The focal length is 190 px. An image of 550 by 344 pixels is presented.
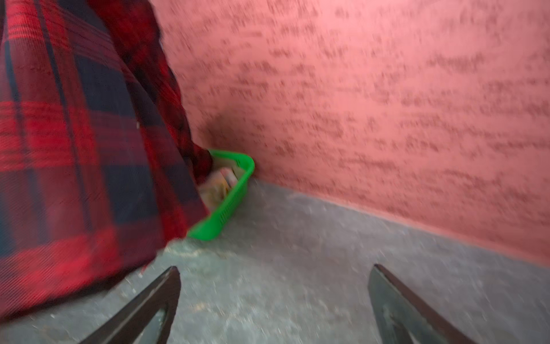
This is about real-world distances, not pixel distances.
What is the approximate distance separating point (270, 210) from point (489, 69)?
478 mm

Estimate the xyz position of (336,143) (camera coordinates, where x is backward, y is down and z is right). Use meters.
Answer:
(-0.471, -0.053, 0.158)

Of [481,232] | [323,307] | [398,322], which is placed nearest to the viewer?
[398,322]

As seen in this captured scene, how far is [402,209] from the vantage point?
0.467 metres

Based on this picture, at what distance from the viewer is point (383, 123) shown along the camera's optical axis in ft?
1.302

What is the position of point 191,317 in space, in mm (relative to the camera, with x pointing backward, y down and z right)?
(-338, 246, -140)

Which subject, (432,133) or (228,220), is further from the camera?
(228,220)

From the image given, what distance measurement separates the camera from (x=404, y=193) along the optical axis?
446mm

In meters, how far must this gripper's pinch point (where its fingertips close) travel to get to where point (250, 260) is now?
0.351

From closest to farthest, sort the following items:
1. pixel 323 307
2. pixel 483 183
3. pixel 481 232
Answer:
1. pixel 323 307
2. pixel 483 183
3. pixel 481 232

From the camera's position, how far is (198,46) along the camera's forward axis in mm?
546

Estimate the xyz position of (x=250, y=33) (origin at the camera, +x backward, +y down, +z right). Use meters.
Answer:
(-0.449, -0.291, -0.048)

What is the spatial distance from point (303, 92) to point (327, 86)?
2.26 inches

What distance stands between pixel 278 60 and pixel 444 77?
313mm

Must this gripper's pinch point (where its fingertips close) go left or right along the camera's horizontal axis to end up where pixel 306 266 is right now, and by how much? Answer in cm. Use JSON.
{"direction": "right", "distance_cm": 7.3}

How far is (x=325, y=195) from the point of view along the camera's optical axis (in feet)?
1.828

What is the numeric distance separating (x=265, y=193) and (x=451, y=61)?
0.473 metres

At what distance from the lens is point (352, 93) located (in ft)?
1.310

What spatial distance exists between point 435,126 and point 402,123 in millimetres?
52

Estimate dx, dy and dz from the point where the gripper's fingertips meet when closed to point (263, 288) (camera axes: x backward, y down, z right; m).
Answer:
(-0.271, 0.164, -0.015)

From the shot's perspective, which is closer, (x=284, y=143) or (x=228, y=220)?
(x=228, y=220)

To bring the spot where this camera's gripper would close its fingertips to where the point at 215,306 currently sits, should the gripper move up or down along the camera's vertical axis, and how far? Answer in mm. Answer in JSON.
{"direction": "down", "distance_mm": 185}

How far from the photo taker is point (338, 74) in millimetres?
396

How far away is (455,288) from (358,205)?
0.225 m

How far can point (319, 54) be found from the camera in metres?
0.396

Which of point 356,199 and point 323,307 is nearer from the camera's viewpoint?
point 323,307

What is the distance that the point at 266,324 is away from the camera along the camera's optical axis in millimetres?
320
